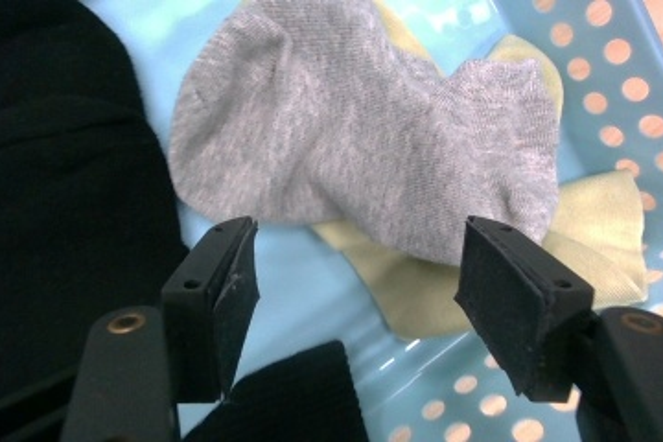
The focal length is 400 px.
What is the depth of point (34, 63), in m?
0.122
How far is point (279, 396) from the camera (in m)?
0.143
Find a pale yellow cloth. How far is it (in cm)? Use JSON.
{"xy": [601, 240], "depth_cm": 14.6}
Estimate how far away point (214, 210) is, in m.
0.137
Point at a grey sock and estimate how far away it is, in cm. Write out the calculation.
Position in the image: (372, 139)
Edges: (180, 90), (555, 159)
Size in the image = sqrt((555 - 180)^2 + (159 - 90)^2) = 381 px
Actual size ≈ 12.9 cm
Distance from the camera = focal length * actual size / size in the image = 400 * 12.9 / 381 = 13.5 cm
